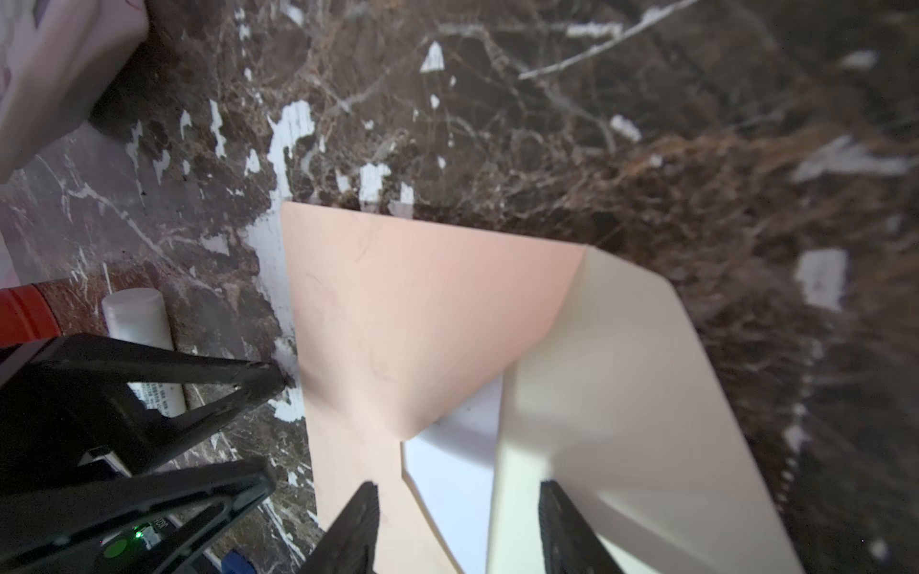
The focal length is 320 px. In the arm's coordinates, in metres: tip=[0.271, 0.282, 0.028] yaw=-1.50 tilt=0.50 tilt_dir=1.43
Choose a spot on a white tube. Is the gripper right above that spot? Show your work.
White tube: at (132, 307)
Going straight down, the gripper lands at: (471, 441)
Gap right in the picture ~ -0.204 m
Gap up in the picture ~ 0.006 m
Picture right, in the arm's axes = (cos(yaw), sin(yaw)) = (cos(-1.50), sin(-1.50)) = (0.071, -0.997)
Picture up, in the arm's axes = (-sin(yaw), cos(yaw)) = (0.997, 0.071)
Move = gap right * picture right + gap up * picture up = -0.204 * (0.071, -0.997) + 0.006 * (0.997, 0.071) = (-0.009, 0.204) m
Goal = tip + move = (0.271, 0.282) + (-0.009, 0.204) = (0.262, 0.486) m
Length of the move = sqrt((-0.009)**2 + 0.204**2) = 0.204 m
Lined up (within 0.02 m)? 0.204 >= 0.02, so no
